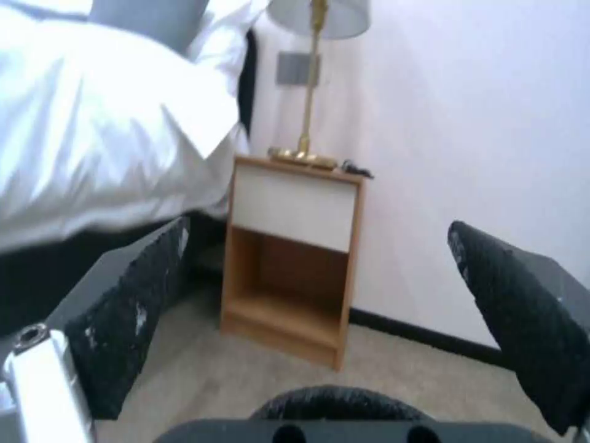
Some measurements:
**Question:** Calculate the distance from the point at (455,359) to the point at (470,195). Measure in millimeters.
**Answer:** 426 millimeters

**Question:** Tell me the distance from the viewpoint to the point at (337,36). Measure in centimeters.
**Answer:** 98.3 centimeters

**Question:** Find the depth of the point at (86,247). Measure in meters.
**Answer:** 0.531 meters

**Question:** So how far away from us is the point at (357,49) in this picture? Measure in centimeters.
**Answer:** 108.1 centimeters

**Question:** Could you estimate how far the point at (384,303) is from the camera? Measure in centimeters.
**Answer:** 111.4 centimeters

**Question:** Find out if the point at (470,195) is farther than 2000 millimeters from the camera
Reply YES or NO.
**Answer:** NO

